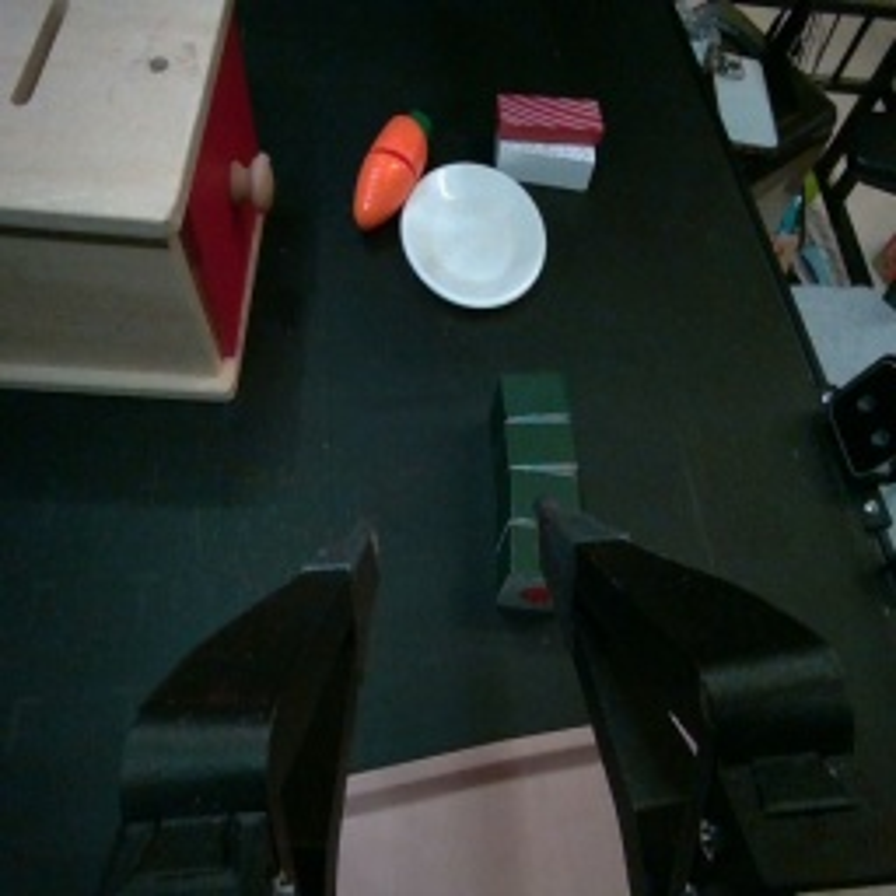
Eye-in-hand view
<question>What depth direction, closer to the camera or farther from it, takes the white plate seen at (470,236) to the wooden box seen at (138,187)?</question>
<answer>Closer.</answer>
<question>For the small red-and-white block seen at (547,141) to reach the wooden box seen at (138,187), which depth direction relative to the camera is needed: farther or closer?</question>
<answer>Closer.</answer>
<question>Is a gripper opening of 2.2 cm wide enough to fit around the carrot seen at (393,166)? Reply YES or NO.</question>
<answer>NO.</answer>
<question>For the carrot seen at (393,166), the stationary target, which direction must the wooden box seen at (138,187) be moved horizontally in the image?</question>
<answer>Right.</answer>
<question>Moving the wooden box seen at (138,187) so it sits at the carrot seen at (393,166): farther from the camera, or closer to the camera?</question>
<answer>Farther.</answer>
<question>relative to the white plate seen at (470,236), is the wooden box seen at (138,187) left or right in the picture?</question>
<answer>Left.</answer>
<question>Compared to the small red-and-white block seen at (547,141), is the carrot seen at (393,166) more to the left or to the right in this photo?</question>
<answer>Left.</answer>
